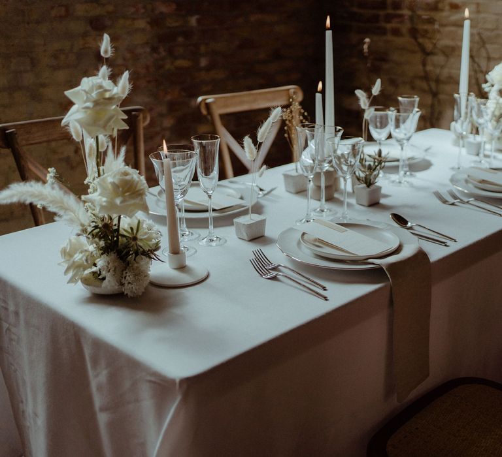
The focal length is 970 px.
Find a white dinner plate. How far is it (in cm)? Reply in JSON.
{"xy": [314, 259], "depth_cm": 196.8}
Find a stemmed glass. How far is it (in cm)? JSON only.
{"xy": [208, 178], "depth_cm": 207.8}
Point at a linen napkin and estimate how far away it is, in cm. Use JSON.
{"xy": [409, 313], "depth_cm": 190.7}
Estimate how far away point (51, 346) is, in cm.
185.5
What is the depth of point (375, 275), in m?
1.927
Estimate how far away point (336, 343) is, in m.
1.819
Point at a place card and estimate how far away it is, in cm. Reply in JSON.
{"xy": [342, 237], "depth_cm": 202.8}
